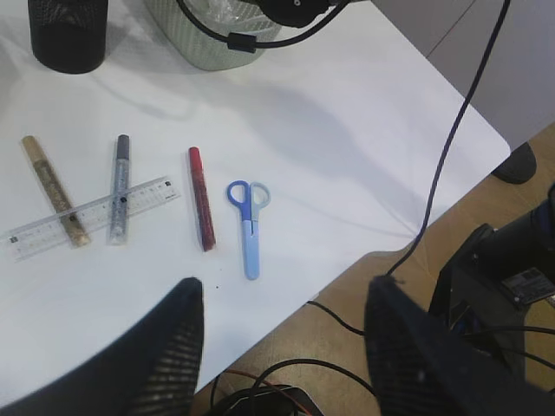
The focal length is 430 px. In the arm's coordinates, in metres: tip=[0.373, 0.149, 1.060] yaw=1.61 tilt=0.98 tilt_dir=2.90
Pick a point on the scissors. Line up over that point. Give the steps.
Scissors: pixel (249, 208)
Going straight down, the gripper lands at: (141, 408)
Gap right in the image ~ 0.082 m
Gap up in the image ~ 0.211 m
Image right, in the arm's axes = (cos(yaw), sin(yaw)) = (cos(1.61), sin(1.61)) = (-0.039, 0.999)
Image up, in the arm's axes = (-sin(yaw), cos(yaw)) = (-0.999, -0.039)
Move = gap right * image right + gap up * image up = 0.082 * (-0.039, 0.999) + 0.211 * (-0.999, -0.039) = (-0.214, 0.074) m
New position = tip + move = (0.373, 0.149) + (-0.214, 0.074) = (0.159, 0.223) m
Distance to move = sqrt((-0.214)**2 + 0.074**2) = 0.226 m
Lined up before moving (within 0.02 m)? 0.226 >= 0.02, so no
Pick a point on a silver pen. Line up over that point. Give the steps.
Silver pen: pixel (118, 224)
Going straight down, the gripper lands at: (141, 408)
Gap right in the image ~ -0.052 m
Gap up in the image ~ 0.159 m
Image right, in the arm's axes = (cos(yaw), sin(yaw)) = (cos(1.61), sin(1.61)) = (-0.039, 0.999)
Image up, in the arm's axes = (-sin(yaw), cos(yaw)) = (-0.999, -0.039)
Move = gap right * image right + gap up * image up = -0.052 * (-0.039, 0.999) + 0.159 * (-0.999, -0.039) = (-0.157, -0.058) m
New position = tip + move = (0.373, 0.149) + (-0.157, -0.058) = (0.216, 0.091) m
Distance to move = sqrt((-0.157)**2 + (-0.058)**2) = 0.167 m
Lined up before moving (within 0.02 m)? 0.167 >= 0.02, so no
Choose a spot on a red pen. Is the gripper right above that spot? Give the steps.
Red pen: pixel (199, 185)
Going straight down, the gripper lands at: (141, 408)
Gap right in the image ~ 0.022 m
Gap up in the image ~ 0.223 m
Image right, in the arm's axes = (cos(yaw), sin(yaw)) = (cos(1.61), sin(1.61)) = (-0.039, 0.999)
Image up, in the arm's axes = (-sin(yaw), cos(yaw)) = (-0.999, -0.039)
Move = gap right * image right + gap up * image up = 0.022 * (-0.039, 0.999) + 0.223 * (-0.999, -0.039) = (-0.224, 0.013) m
New position = tip + move = (0.373, 0.149) + (-0.224, 0.013) = (0.149, 0.162) m
Distance to move = sqrt((-0.224)**2 + 0.013**2) = 0.224 m
Lined up (within 0.02 m)? 0.224 >= 0.02, so no
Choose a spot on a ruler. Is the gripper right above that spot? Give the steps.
Ruler: pixel (28, 240)
Going straight down, the gripper lands at: (141, 408)
Gap right in the image ~ -0.123 m
Gap up in the image ~ 0.132 m
Image right, in the arm's axes = (cos(yaw), sin(yaw)) = (cos(1.61), sin(1.61)) = (-0.039, 0.999)
Image up, in the arm's axes = (-sin(yaw), cos(yaw)) = (-0.999, -0.039)
Move = gap right * image right + gap up * image up = -0.123 * (-0.039, 0.999) + 0.132 * (-0.999, -0.039) = (-0.127, -0.128) m
New position = tip + move = (0.373, 0.149) + (-0.127, -0.128) = (0.246, 0.021) m
Distance to move = sqrt((-0.127)**2 + (-0.128)**2) = 0.180 m
Lined up (within 0.02 m)? 0.180 >= 0.02, so no
